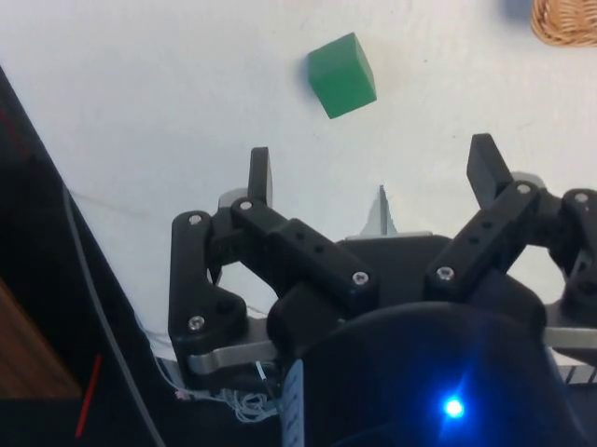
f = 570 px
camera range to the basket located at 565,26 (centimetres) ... 47.7
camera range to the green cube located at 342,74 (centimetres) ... 52.0
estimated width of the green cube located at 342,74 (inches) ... 2.3
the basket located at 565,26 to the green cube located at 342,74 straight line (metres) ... 0.189
